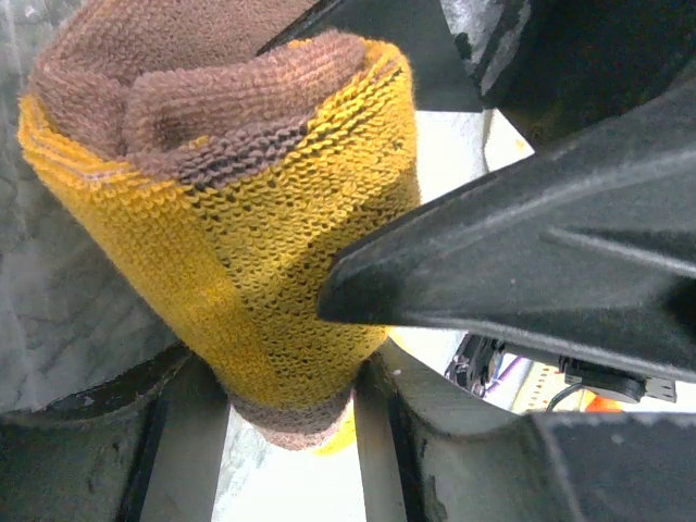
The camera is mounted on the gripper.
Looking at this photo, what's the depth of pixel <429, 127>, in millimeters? 255 mm
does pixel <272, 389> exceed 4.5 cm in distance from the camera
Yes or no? yes
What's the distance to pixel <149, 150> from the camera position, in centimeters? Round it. 7 cm
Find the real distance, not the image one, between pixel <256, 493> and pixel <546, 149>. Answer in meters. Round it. 0.17 m
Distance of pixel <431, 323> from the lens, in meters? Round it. 0.08 m
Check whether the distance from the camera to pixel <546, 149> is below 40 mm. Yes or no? no
